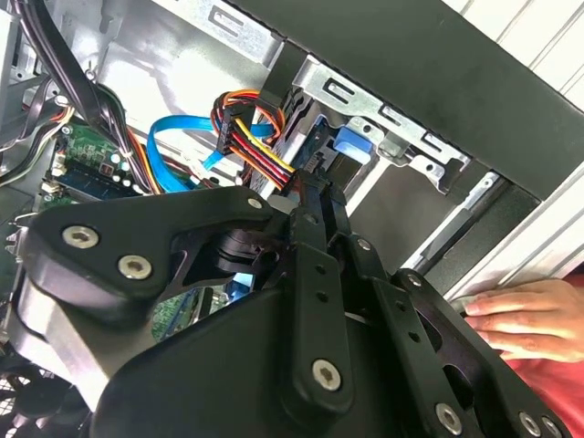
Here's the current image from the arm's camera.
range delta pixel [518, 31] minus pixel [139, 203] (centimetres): 20.1
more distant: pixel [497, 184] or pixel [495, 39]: pixel [495, 39]
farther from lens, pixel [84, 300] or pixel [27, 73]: pixel [27, 73]
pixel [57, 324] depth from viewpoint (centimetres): 6.7
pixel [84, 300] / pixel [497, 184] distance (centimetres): 16.1
